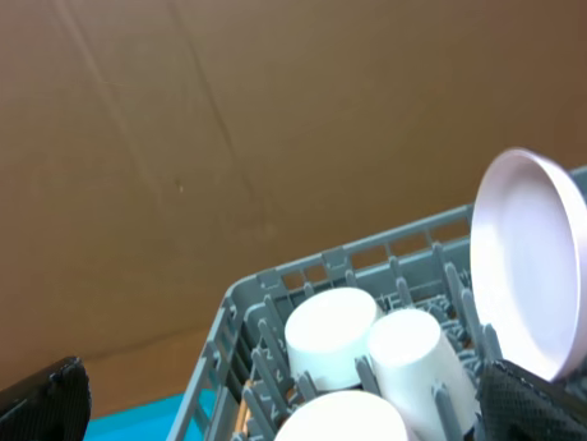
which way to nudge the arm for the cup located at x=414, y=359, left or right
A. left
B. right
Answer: B. right
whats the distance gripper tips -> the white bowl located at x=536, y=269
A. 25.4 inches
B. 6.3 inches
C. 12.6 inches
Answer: C. 12.6 inches
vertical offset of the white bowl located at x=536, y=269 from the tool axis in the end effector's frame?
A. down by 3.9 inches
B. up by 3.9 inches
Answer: A. down by 3.9 inches
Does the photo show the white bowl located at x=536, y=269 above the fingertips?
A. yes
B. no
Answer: A. yes
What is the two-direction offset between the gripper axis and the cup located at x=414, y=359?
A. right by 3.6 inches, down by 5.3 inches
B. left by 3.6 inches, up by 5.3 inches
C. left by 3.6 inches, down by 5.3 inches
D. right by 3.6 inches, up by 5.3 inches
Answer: A. right by 3.6 inches, down by 5.3 inches
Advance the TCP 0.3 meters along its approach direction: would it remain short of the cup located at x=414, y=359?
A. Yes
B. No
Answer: B. No
